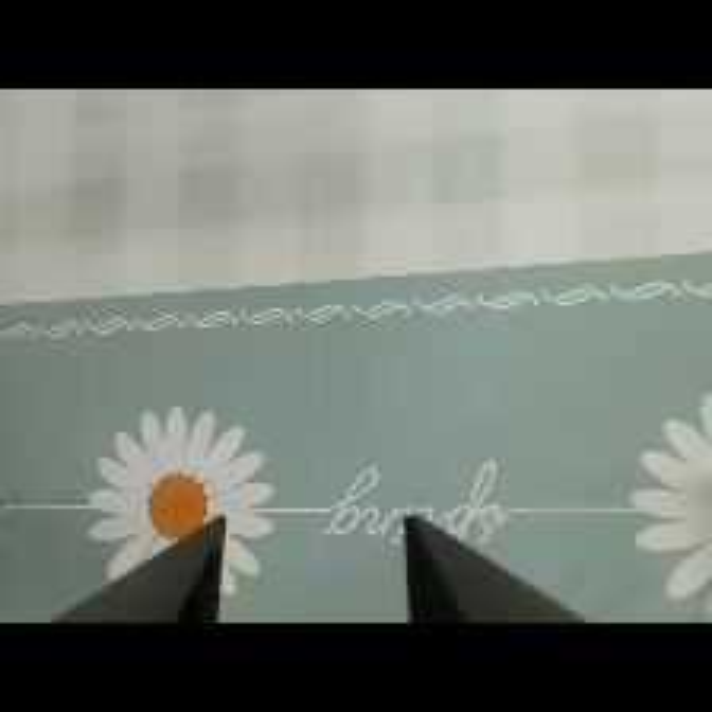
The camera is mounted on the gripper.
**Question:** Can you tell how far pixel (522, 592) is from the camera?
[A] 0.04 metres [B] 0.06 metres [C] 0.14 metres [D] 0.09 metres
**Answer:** C

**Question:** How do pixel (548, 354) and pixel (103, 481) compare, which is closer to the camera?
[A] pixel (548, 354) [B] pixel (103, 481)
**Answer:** A

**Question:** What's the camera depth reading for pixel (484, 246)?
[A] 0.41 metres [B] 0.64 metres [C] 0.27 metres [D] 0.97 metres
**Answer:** A

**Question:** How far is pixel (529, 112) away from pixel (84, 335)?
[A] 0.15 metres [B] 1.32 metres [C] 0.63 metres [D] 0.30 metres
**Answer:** D

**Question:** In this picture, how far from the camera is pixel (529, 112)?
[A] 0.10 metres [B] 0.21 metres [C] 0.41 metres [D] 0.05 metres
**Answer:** C

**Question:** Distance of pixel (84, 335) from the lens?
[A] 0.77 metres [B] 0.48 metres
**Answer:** B

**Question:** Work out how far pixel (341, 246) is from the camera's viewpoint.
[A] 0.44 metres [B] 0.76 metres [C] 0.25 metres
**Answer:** A

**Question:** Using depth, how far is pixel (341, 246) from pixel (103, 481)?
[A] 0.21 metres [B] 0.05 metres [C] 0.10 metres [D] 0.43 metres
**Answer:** A

